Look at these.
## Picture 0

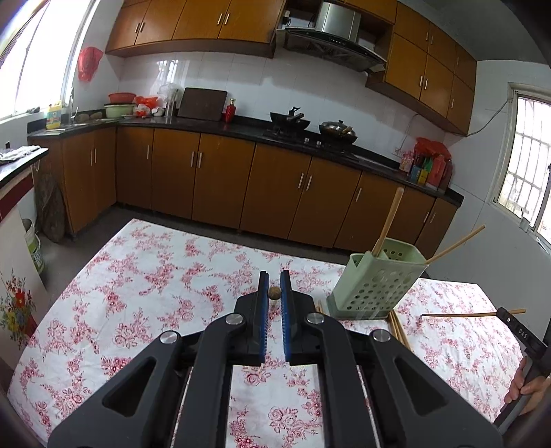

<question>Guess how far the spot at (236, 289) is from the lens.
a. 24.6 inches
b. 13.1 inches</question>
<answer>b. 13.1 inches</answer>
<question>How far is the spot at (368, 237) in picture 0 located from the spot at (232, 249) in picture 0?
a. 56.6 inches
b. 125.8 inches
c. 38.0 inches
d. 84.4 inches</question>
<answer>a. 56.6 inches</answer>
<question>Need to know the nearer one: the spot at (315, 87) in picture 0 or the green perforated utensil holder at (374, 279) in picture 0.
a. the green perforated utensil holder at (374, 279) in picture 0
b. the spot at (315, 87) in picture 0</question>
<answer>a. the green perforated utensil holder at (374, 279) in picture 0</answer>
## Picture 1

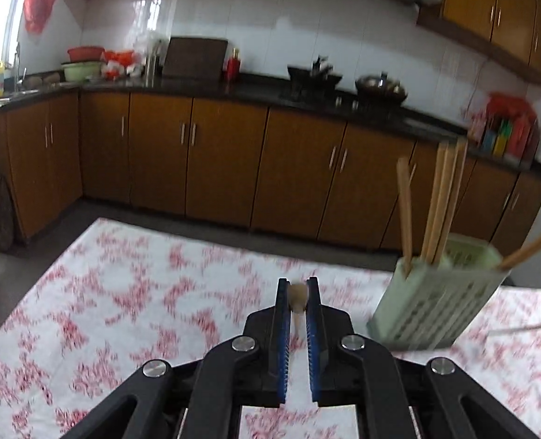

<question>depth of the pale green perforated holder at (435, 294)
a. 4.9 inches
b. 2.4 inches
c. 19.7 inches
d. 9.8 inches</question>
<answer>d. 9.8 inches</answer>
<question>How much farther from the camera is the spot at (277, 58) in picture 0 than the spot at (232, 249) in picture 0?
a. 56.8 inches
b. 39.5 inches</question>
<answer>b. 39.5 inches</answer>
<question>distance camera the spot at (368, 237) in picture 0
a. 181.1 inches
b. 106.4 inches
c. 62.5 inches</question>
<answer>c. 62.5 inches</answer>
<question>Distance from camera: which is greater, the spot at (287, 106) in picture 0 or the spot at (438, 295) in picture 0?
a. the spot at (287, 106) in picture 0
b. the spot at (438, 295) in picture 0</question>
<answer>a. the spot at (287, 106) in picture 0</answer>
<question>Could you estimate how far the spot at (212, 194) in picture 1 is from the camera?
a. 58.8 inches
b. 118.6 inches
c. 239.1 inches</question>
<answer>a. 58.8 inches</answer>
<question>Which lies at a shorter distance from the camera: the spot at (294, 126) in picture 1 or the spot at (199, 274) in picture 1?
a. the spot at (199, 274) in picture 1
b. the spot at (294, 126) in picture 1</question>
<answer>a. the spot at (199, 274) in picture 1</answer>
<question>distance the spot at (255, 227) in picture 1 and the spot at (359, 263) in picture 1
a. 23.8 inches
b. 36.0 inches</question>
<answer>a. 23.8 inches</answer>
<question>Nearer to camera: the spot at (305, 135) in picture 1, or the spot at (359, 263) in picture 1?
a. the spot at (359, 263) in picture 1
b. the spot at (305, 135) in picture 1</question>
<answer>b. the spot at (305, 135) in picture 1</answer>
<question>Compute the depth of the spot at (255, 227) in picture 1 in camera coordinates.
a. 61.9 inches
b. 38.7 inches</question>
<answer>a. 61.9 inches</answer>
